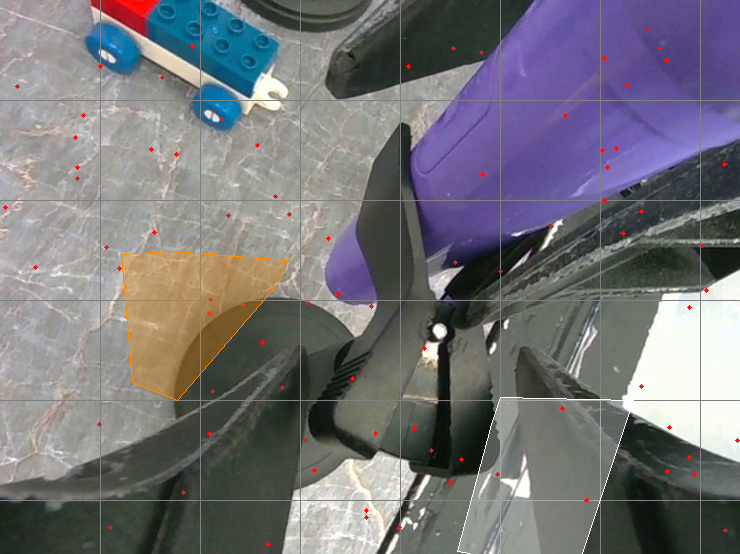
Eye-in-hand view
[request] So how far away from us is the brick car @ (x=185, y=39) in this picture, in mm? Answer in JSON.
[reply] {"estimate_mm": 313}
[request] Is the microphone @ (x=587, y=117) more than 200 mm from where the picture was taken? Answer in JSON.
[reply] {"estimate": false}
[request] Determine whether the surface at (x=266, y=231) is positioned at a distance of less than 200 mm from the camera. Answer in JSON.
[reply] {"estimate": false}
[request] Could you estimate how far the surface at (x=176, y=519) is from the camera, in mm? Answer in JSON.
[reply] {"estimate_mm": 67}
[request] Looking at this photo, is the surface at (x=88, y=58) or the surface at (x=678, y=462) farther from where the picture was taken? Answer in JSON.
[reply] {"estimate": "surface at (x=88, y=58)"}
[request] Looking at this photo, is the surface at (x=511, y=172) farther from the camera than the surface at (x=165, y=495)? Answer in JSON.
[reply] {"estimate": true}
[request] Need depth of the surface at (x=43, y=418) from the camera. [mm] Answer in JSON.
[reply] {"estimate_mm": 294}
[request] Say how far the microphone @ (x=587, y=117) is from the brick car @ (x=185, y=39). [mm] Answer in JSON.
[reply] {"estimate_mm": 286}
